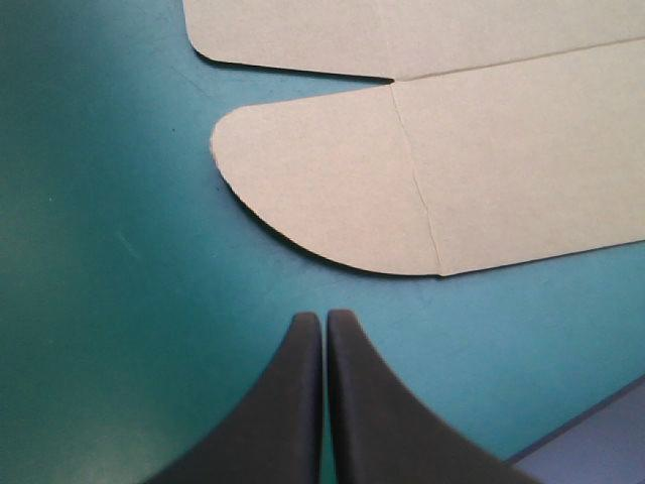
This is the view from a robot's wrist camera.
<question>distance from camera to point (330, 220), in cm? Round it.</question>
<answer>Estimated at 22 cm.</answer>
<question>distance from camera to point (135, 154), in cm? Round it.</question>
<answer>Estimated at 24 cm.</answer>
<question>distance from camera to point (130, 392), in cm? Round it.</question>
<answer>Estimated at 21 cm.</answer>
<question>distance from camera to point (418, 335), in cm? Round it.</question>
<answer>Estimated at 21 cm.</answer>
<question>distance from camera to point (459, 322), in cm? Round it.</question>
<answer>Estimated at 21 cm.</answer>
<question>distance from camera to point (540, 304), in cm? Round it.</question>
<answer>Estimated at 21 cm.</answer>
